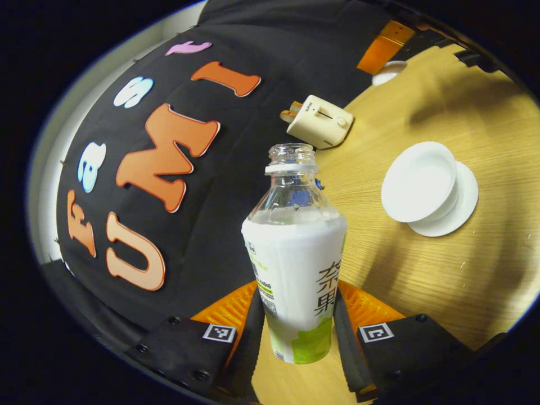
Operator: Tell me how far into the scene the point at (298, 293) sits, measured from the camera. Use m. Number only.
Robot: 0.083
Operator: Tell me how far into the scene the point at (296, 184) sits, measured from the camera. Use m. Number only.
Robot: 0.094
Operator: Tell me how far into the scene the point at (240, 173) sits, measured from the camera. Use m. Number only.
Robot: 0.608
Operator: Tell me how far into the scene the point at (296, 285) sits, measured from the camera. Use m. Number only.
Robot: 0.082
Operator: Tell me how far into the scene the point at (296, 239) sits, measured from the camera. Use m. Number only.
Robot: 0.076
